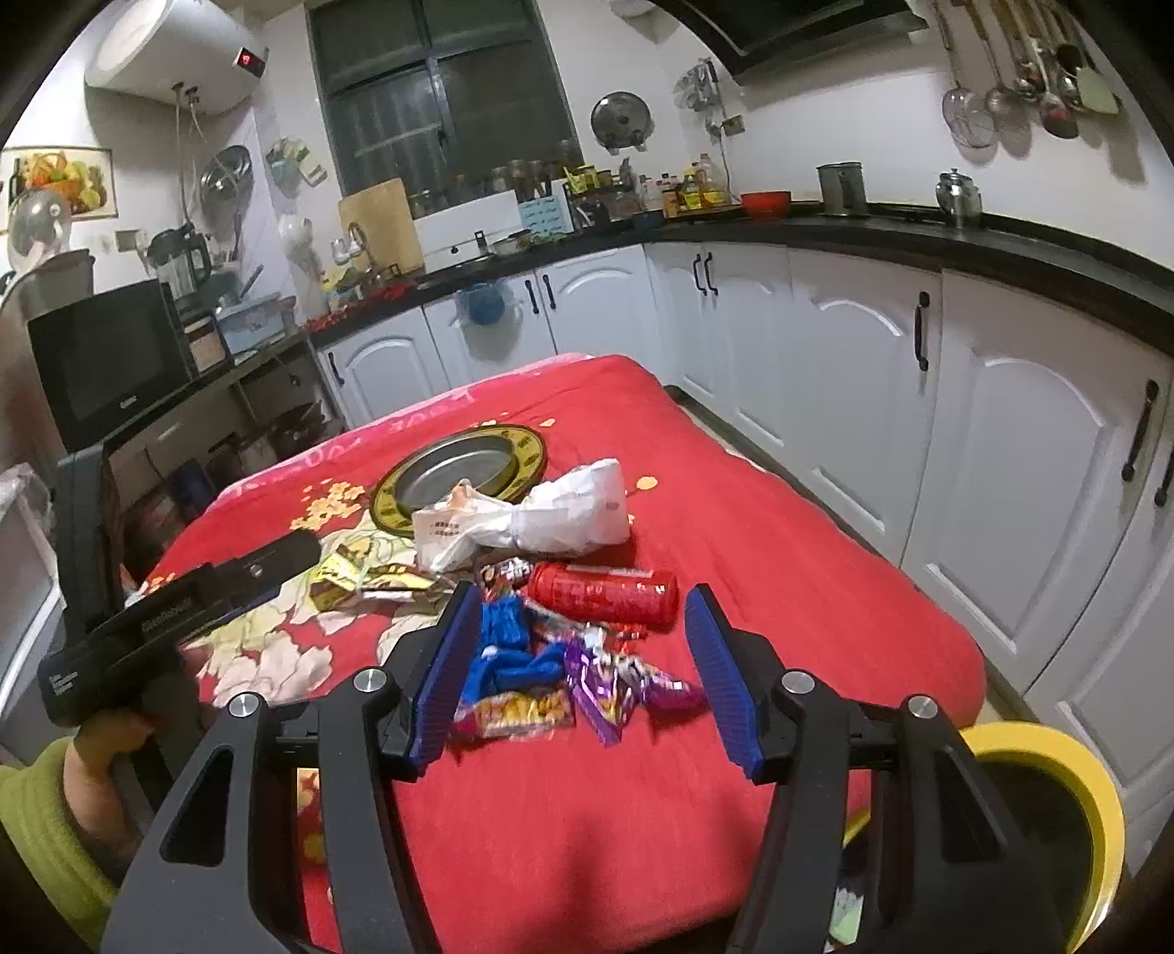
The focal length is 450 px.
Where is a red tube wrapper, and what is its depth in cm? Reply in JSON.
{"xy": [602, 595], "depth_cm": 26.6}
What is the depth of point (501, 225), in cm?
181.0
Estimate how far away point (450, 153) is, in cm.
167.4
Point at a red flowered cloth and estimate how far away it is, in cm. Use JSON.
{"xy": [771, 573], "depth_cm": 26.8}
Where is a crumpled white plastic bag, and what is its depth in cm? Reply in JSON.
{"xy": [558, 514], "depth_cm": 27.5}
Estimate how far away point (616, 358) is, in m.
0.621
